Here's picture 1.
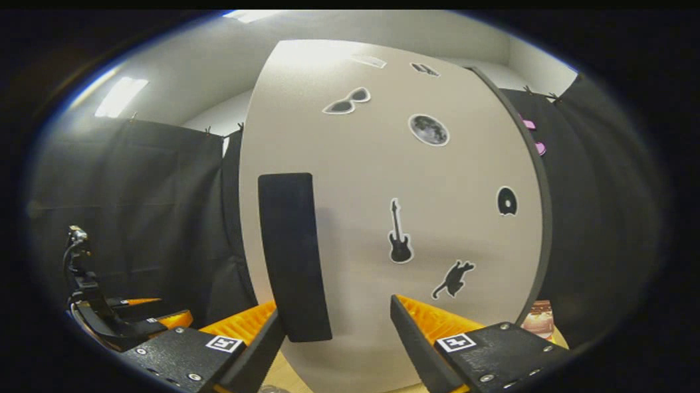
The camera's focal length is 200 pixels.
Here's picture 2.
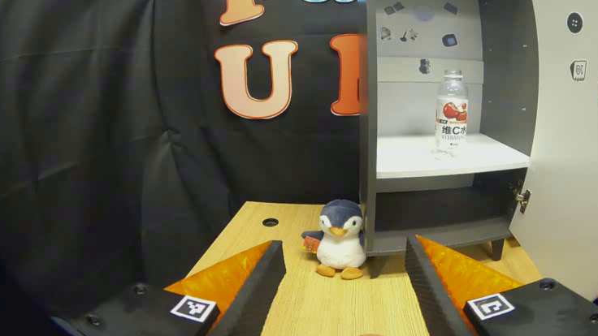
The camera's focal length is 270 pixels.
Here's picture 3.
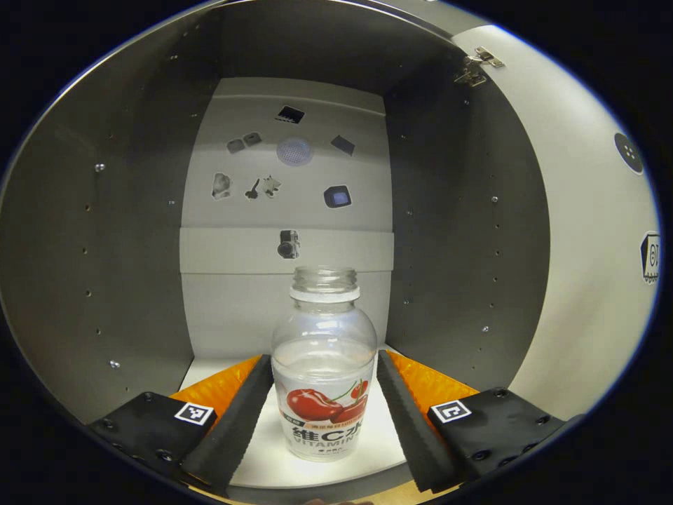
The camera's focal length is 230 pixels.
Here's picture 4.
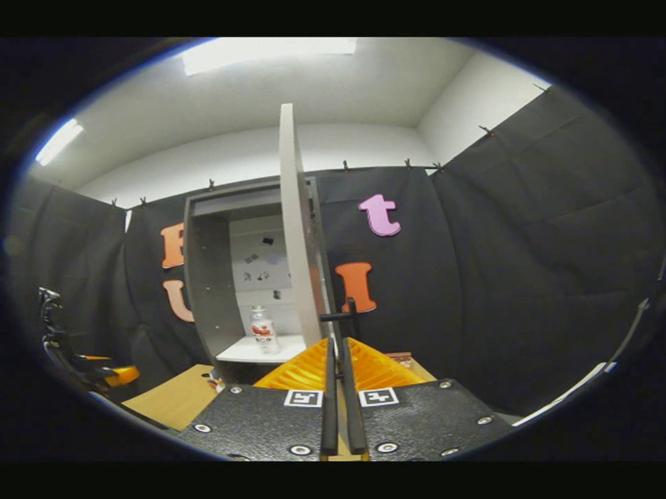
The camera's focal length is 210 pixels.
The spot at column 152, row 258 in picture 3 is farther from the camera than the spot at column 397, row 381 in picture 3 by 10.0 centimetres.
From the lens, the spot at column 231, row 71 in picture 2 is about 90.3 centimetres away.
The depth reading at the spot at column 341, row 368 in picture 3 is 10.5 centimetres.
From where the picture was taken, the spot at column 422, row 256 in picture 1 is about 14.7 centimetres away.
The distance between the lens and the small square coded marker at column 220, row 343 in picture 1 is 4.9 centimetres.
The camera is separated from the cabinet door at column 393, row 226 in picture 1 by 15.0 centimetres.
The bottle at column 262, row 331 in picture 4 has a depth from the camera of 58.3 centimetres.
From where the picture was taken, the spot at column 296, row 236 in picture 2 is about 84.3 centimetres away.
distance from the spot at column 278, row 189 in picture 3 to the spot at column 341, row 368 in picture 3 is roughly 31.4 centimetres
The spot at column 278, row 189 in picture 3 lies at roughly 34.2 centimetres from the camera.
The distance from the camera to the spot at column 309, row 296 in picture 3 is 11.8 centimetres.
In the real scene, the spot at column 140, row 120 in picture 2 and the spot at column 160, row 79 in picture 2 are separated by 20.5 centimetres, point to point.
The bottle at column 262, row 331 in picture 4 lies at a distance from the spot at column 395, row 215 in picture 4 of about 92.4 centimetres.
